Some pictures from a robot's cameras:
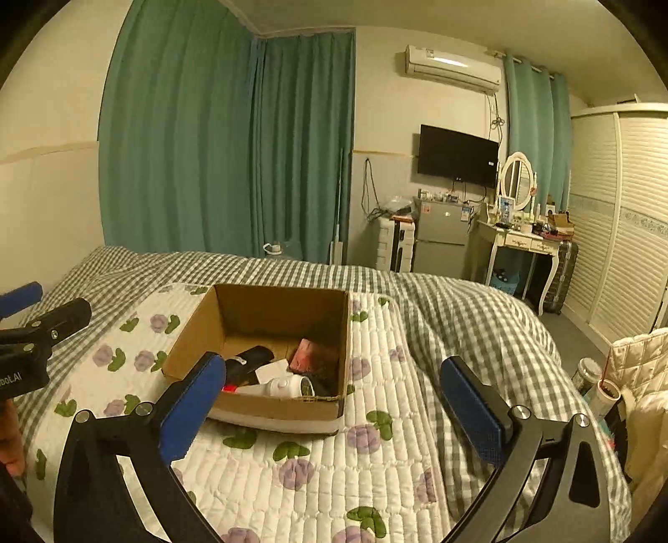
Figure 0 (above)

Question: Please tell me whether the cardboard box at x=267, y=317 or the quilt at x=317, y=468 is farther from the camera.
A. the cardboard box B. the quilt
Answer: A

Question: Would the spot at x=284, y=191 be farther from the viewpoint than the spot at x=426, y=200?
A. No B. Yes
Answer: B

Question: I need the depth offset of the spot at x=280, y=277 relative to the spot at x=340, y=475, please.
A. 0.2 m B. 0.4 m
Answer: B

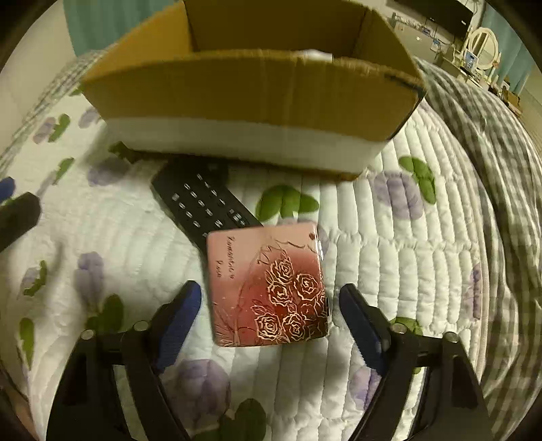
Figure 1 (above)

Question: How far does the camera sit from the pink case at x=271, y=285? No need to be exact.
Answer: 0.1 m

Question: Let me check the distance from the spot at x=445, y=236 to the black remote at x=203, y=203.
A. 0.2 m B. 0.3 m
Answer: A

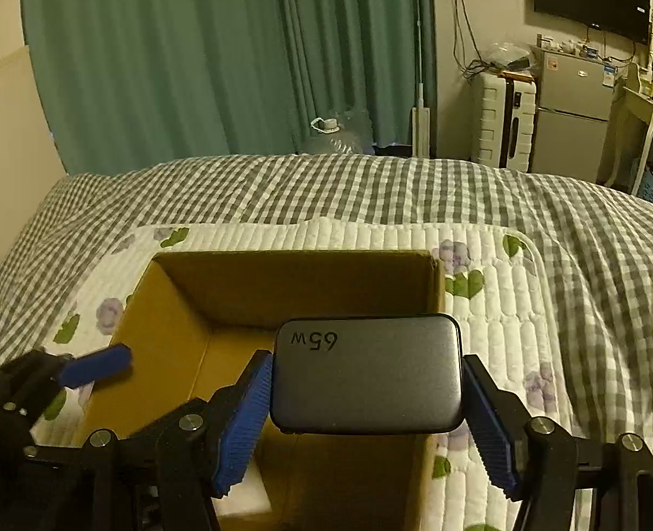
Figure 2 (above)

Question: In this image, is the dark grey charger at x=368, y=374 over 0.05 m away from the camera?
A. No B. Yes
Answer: B

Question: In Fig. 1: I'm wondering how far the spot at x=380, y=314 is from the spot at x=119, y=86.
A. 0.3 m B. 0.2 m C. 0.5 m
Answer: B

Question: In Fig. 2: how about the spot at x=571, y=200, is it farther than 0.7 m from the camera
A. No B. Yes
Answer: A

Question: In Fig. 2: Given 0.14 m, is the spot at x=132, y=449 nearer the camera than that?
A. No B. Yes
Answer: B

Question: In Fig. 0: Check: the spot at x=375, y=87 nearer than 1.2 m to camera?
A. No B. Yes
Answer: A

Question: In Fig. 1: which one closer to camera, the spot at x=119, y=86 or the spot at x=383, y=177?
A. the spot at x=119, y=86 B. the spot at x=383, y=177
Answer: A

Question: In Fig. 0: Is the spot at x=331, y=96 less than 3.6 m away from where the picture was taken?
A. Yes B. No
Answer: A

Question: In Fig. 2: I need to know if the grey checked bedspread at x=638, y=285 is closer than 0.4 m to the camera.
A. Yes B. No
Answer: A

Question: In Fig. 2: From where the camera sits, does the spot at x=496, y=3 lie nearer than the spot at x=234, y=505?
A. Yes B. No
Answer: B

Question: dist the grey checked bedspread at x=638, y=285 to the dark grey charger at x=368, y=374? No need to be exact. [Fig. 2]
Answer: 0.3 m

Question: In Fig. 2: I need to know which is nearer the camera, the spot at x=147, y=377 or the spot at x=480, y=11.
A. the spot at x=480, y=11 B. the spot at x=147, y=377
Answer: B

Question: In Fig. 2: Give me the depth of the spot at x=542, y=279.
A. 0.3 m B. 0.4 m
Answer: A

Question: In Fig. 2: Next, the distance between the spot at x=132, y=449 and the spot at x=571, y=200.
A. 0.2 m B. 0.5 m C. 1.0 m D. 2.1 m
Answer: B

